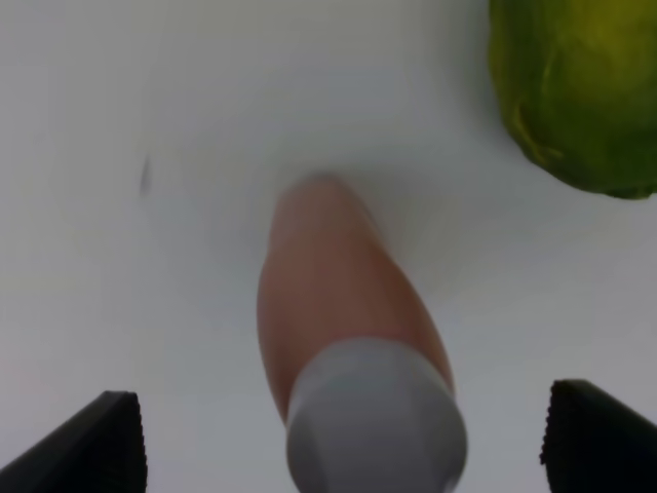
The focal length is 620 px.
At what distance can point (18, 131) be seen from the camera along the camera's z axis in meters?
0.160

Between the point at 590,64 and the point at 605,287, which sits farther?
the point at 605,287

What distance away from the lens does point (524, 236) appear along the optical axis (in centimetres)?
18.9

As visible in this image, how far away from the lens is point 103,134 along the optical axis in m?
0.166

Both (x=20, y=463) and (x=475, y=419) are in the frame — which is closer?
(x=20, y=463)

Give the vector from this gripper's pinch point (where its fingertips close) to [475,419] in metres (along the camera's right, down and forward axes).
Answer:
(0.043, 0.025, 0.079)

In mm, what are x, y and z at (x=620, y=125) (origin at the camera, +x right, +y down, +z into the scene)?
(63, -27, 137)

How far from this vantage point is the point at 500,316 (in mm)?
195

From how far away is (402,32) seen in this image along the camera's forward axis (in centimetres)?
17.2

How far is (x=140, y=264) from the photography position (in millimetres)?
176

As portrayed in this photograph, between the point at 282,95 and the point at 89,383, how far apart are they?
10.0cm

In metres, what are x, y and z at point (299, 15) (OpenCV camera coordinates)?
(-0.009, -0.061, 0.164)

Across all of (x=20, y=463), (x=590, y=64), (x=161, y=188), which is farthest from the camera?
(x=161, y=188)

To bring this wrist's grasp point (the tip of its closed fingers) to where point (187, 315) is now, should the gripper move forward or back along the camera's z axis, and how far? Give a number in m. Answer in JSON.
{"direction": "forward", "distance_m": 0.058}

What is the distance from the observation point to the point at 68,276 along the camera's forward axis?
0.563ft

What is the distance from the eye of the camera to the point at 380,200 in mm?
182

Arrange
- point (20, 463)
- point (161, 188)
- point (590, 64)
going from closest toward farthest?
point (20, 463)
point (590, 64)
point (161, 188)

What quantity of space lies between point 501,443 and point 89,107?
161 millimetres

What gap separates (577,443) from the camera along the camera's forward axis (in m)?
0.110

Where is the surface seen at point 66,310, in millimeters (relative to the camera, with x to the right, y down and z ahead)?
(-74, 17, 174)

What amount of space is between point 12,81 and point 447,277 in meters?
0.130

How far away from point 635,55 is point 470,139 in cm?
5.6

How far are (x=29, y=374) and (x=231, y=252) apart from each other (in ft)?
0.216

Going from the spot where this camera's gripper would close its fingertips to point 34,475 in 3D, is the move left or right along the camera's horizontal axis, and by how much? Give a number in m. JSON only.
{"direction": "left", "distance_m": 0.044}

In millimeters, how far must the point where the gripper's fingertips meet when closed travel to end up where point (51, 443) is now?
54

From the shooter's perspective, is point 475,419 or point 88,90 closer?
point 88,90
